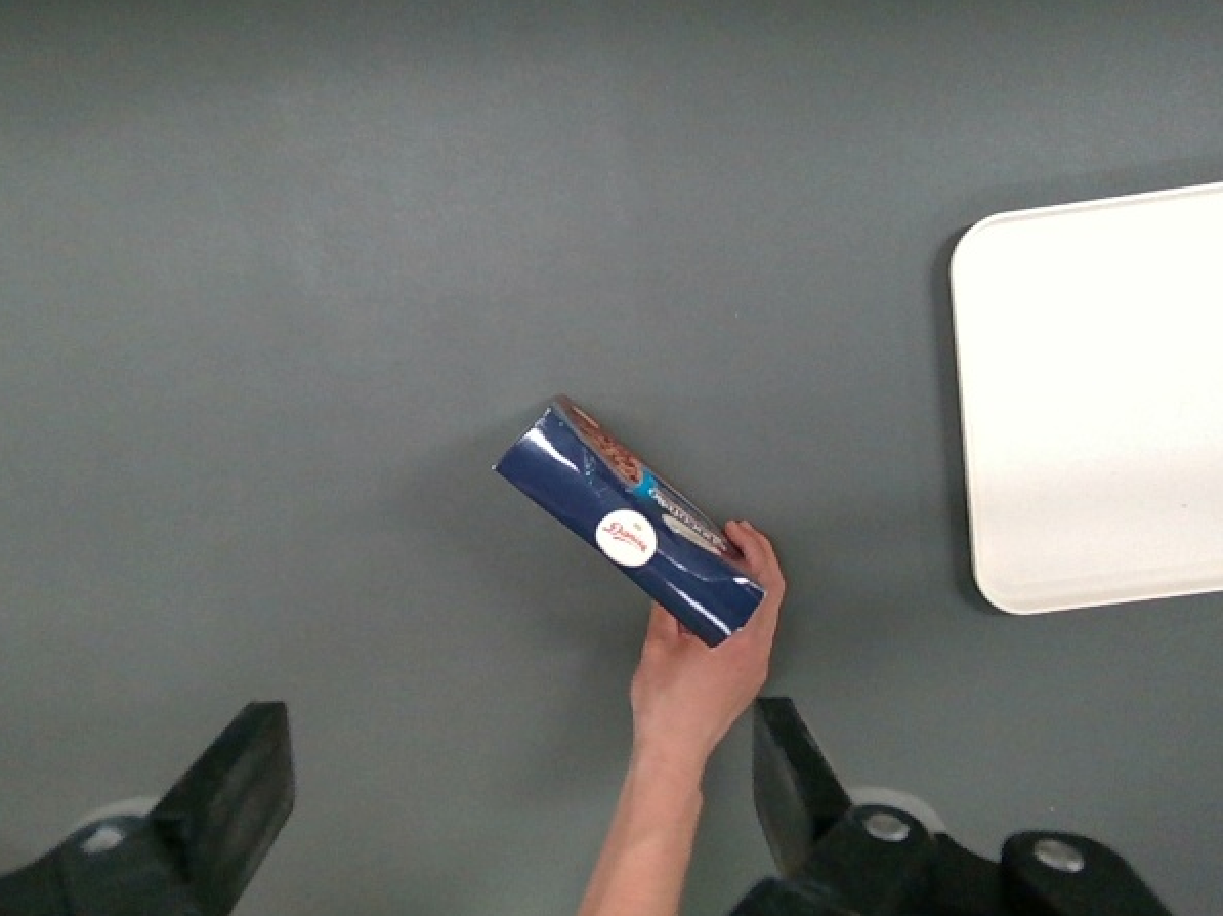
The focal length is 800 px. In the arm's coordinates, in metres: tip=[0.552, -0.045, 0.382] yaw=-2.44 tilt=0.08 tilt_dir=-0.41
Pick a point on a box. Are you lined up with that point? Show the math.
Box: at (593, 484)
Where the gripper would land: (563, 504)
Error right in the image ≈ 0.015 m
Error up in the image ≈ 0.011 m
Image right, in the arm's axes = (cos(yaw), sin(yaw)) = (cos(-2.44), sin(-2.44)) = (-0.764, -0.645)
Image up, in the arm's axes = (-sin(yaw), cos(yaw)) = (0.645, -0.764)
Move = error right × image right + error up × image up = 0.015 × (-0.764, -0.645) + 0.011 × (0.645, -0.764) = (-0.004, -0.018) m
Goal = tip + move = (0.552, -0.045) + (-0.004, -0.018) = (0.548, -0.063) m
Length of the move = √((-0.004)² + (-0.018)²) = 0.018 m
Lined up (within 0.02 m)? 0.018 < 0.02, so yes
